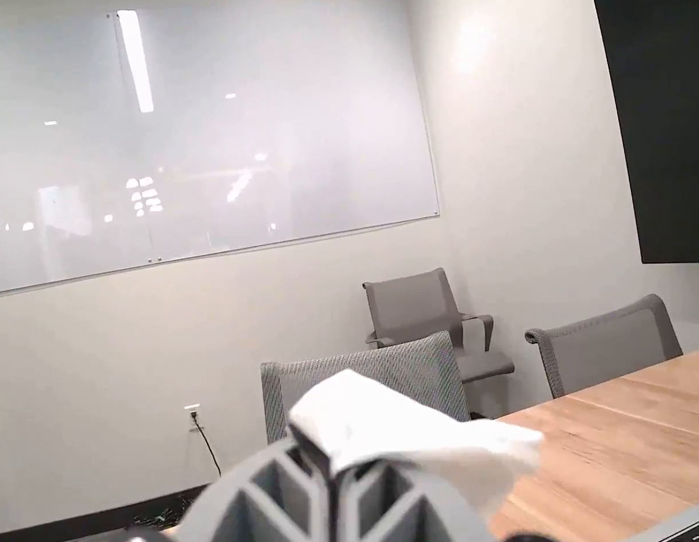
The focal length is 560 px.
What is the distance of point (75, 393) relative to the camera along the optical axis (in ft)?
8.176

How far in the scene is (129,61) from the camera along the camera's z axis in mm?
2603

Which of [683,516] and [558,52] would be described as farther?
[558,52]

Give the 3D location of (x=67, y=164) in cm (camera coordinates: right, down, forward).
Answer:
(-130.6, -50.2, 250.8)

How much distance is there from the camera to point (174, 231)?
263.9 cm

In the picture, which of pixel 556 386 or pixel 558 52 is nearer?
pixel 556 386

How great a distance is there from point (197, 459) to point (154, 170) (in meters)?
1.406

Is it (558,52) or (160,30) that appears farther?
(160,30)

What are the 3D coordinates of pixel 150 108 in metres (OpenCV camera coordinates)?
(-0.944, -0.783, 2.622)

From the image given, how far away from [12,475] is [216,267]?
1.369m

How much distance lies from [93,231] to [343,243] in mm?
1210

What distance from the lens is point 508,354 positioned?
103.34 inches

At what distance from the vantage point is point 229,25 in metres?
2.740

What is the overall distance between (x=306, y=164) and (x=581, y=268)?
1.420m

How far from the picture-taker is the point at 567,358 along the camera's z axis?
1.296 m

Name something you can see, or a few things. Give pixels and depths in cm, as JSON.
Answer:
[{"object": "tissue", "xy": [400, 439], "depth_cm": 11.1}]

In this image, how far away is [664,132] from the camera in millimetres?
1447

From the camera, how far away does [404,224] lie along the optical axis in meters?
2.961
